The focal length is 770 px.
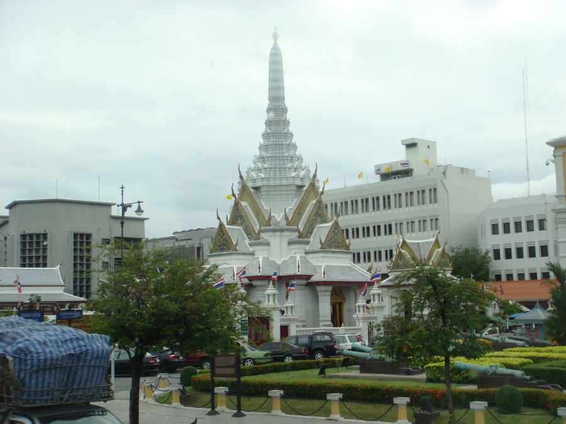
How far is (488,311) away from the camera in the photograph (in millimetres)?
52281

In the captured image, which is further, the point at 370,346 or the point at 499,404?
the point at 370,346

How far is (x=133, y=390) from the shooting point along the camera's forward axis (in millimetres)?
17406

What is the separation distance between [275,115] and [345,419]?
3537cm

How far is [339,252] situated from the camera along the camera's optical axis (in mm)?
48969

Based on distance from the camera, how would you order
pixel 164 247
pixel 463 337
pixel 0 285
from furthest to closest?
pixel 0 285 → pixel 164 247 → pixel 463 337

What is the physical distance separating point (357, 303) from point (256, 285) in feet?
21.1

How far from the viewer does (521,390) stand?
1953 cm

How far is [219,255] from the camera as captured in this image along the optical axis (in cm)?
4988

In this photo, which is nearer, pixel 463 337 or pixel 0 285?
pixel 463 337

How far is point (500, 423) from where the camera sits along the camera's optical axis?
1788 cm

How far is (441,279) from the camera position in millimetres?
17562

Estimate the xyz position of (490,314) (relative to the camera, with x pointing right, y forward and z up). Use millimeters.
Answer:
(13874, 51688, -6843)

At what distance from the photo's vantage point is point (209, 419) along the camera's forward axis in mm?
20359

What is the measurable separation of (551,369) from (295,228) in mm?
28050

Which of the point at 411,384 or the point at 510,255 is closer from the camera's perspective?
the point at 411,384

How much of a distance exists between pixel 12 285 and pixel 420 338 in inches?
1507

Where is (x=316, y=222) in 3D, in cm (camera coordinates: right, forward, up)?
(219, 5050, -66)

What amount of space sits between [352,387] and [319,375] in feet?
17.9

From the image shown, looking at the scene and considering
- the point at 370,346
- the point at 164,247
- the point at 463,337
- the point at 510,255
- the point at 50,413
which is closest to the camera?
the point at 50,413

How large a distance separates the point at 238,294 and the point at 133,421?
13.0 feet

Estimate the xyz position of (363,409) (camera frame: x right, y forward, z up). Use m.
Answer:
(2.17, 20.83, -5.33)

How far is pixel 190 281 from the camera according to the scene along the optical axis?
18.6m
